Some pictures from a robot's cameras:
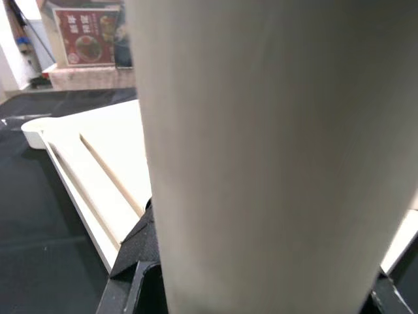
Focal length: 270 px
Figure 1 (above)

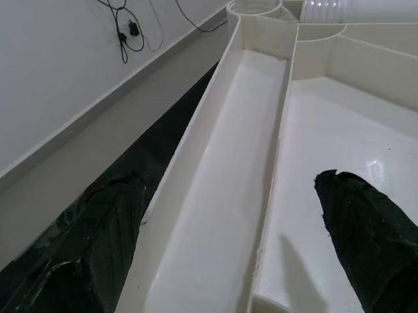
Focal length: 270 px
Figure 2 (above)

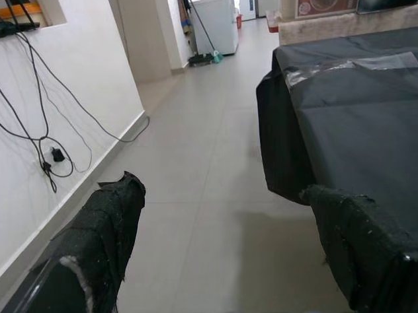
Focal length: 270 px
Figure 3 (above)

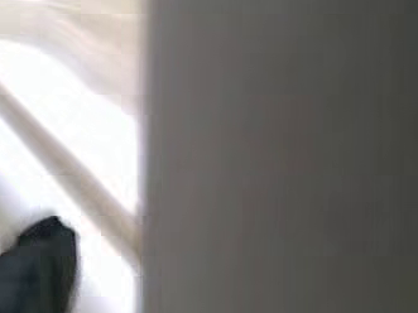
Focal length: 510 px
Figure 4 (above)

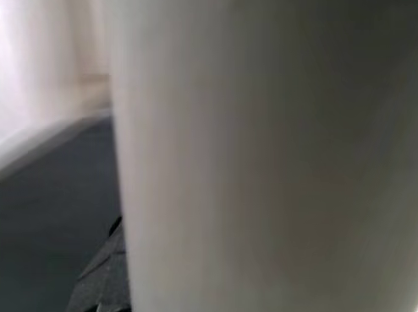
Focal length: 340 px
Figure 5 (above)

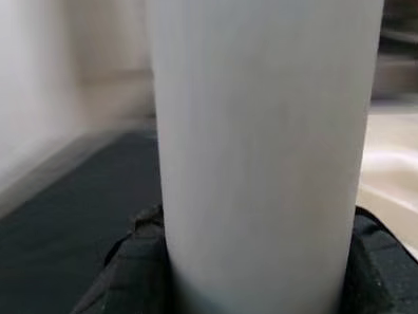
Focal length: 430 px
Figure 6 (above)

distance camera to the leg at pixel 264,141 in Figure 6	6.0 cm
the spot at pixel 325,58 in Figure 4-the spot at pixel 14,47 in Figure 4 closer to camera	The spot at pixel 325,58 in Figure 4
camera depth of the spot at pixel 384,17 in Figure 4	7.4 cm
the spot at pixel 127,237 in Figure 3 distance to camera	8.6 cm
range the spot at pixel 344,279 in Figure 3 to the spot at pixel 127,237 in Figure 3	6.7 cm
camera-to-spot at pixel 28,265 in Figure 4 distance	7.9 cm
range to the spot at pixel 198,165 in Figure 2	19.2 cm
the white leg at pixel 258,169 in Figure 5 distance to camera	5.2 cm
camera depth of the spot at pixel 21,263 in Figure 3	106.5 cm
